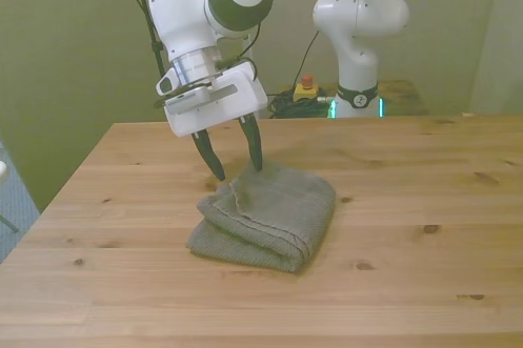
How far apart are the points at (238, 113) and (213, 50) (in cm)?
11.2
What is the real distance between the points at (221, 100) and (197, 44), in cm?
9.8
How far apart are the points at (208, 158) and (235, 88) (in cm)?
15.1
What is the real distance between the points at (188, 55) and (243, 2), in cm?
13.1
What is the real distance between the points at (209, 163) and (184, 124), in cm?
8.4
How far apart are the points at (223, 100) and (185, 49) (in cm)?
10.0
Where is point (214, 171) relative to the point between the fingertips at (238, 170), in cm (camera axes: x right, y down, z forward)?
-4.6, 0.2, 1.1
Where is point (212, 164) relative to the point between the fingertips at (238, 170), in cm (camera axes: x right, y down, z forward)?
-4.9, -1.1, 0.7
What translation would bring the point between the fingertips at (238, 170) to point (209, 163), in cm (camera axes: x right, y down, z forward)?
-5.3, -1.3, 0.9
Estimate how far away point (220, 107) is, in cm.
70.4
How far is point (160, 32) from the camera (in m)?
0.680
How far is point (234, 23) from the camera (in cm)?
63.3
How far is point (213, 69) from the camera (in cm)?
68.8
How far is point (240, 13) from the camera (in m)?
0.619
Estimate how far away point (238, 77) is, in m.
0.670
